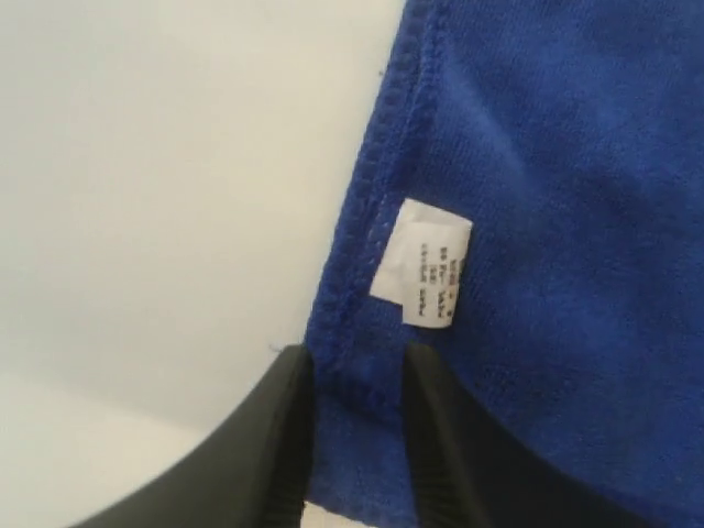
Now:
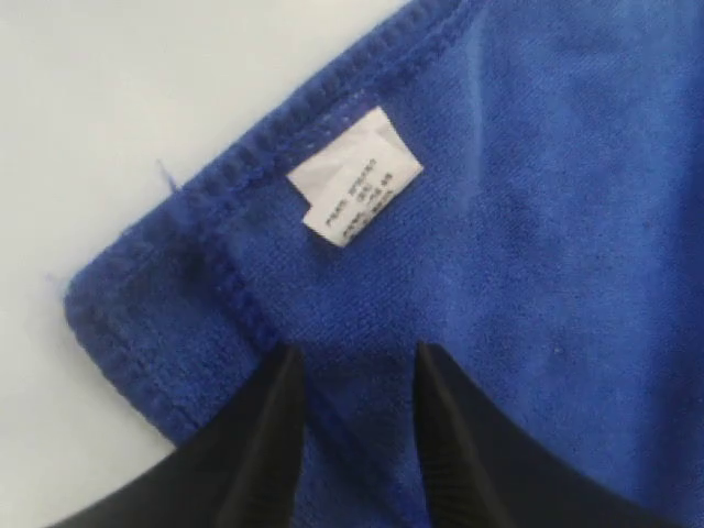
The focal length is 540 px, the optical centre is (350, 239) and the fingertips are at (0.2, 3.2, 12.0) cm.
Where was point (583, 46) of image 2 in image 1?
out of view
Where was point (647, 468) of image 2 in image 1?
out of view
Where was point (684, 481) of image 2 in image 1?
out of view
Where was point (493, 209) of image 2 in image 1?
[576, 202]
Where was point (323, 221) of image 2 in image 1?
[417, 314]
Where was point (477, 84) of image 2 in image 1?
[483, 113]
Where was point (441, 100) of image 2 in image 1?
[454, 161]
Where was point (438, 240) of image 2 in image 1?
[523, 272]
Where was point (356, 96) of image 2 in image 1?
[383, 201]
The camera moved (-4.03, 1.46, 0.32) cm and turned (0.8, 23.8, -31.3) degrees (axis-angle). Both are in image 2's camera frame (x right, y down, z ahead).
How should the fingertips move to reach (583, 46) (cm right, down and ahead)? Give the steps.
Match in image 1: out of view, so can't triangulate
Depth by eye ≈ 14.4 cm
Right of the camera = (x − centre x) × depth ÷ focal length = (583 − 350) × 14.4 ÷ 540 = 6.2 cm
Down from the camera = (y − centre y) × depth ÷ focal length = (46 − 239) × 14.4 ÷ 540 = -5.1 cm
Offset = (right, down, depth) − fingertips = (6.2, -5.1, 14.4) − (0.2, 3.2, 12.0) = (6.0, -8.3, 2.4) cm
Would the fingertips close on that exact spot? no
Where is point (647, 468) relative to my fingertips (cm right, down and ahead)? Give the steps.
Match in image 1: out of view, so can't triangulate
Depth by eye ≈ 17.1 cm
Right of the camera ≈ 9.3 cm
Down from the camera ≈ 7.1 cm
Offset = (right, down, depth) − fingertips = (9.3, 7.1, 17.1) − (0.2, 3.2, 12.0) = (9.1, 3.9, 5.1) cm
Would the fingertips close on that exact spot? no
